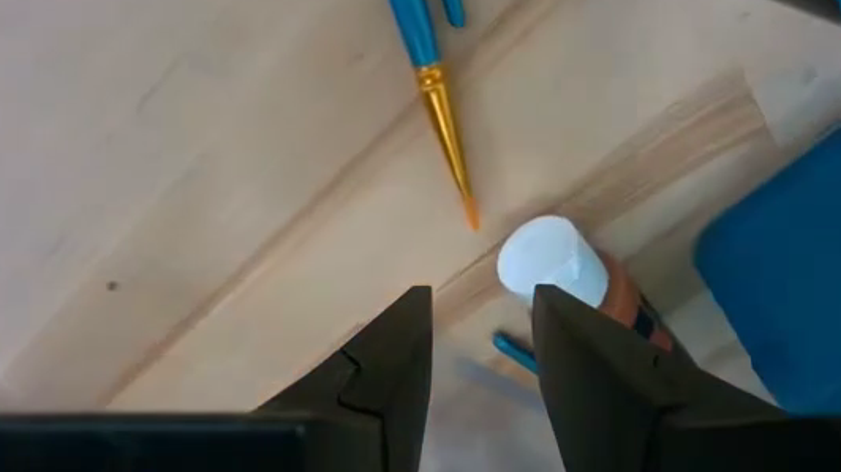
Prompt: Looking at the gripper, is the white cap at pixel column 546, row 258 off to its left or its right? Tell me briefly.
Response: Confirmed: right.

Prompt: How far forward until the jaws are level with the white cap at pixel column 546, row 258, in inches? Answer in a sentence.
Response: The white cap at pixel column 546, row 258 is 1.6 inches ahead.

